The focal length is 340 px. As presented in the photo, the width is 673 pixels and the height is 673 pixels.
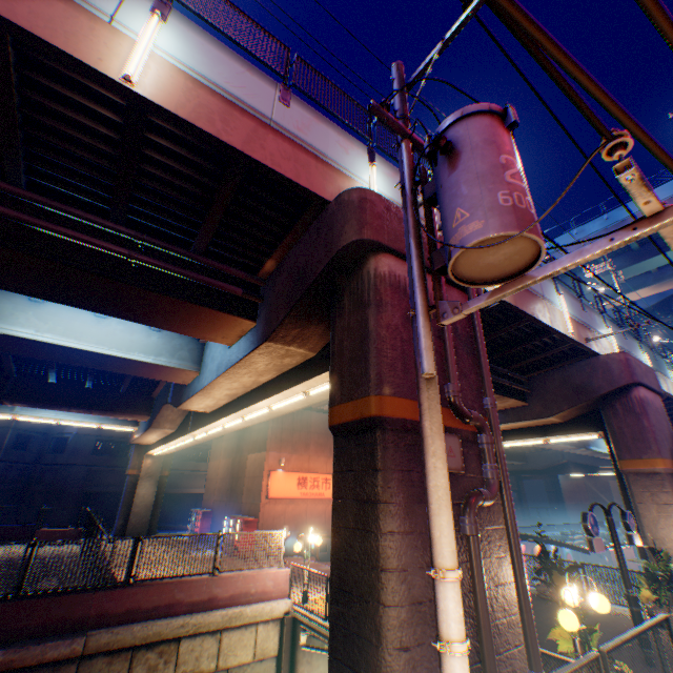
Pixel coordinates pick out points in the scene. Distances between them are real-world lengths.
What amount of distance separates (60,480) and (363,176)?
138 feet

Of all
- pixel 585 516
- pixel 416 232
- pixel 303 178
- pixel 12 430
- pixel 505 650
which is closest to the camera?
pixel 416 232

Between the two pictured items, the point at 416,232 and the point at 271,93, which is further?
the point at 271,93

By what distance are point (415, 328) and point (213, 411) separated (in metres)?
14.0

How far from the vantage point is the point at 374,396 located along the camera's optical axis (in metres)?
5.28

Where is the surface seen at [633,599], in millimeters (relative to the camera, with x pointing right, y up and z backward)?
(7338, -6507, -8312)

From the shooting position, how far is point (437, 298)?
134 inches

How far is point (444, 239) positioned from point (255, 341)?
21.4 feet

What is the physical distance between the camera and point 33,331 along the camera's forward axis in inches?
416

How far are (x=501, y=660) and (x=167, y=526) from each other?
4058 cm

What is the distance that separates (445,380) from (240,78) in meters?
7.19

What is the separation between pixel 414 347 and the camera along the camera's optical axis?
3.42m

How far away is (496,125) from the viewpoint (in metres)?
3.22

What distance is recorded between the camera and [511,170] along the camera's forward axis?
9.77 feet

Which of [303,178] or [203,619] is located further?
[203,619]

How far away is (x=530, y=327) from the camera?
13.1m

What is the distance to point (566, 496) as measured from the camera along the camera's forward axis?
49.3 meters

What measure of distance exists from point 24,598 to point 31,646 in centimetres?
106

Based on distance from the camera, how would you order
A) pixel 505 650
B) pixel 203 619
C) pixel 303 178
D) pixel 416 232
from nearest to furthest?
pixel 416 232 → pixel 505 650 → pixel 303 178 → pixel 203 619

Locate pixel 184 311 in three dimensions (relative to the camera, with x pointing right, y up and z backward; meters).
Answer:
(-3.92, 0.64, -8.67)

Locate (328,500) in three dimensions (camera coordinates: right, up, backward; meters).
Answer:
(-0.54, -11.12, -22.88)

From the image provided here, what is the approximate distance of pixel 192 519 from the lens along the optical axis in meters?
27.3

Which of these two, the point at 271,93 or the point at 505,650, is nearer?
the point at 505,650
